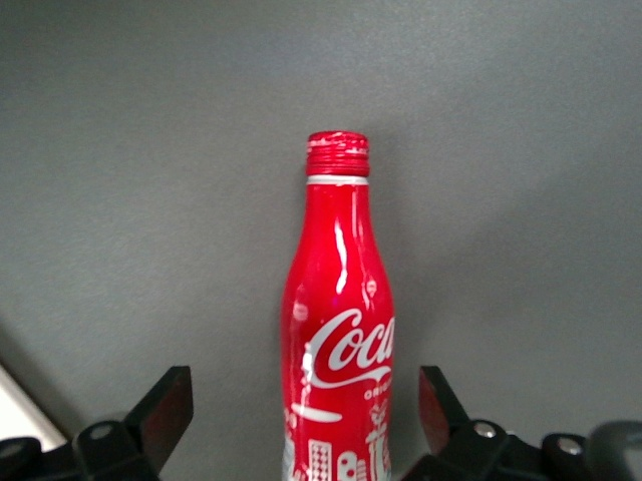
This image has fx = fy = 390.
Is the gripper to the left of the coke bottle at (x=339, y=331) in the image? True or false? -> True.
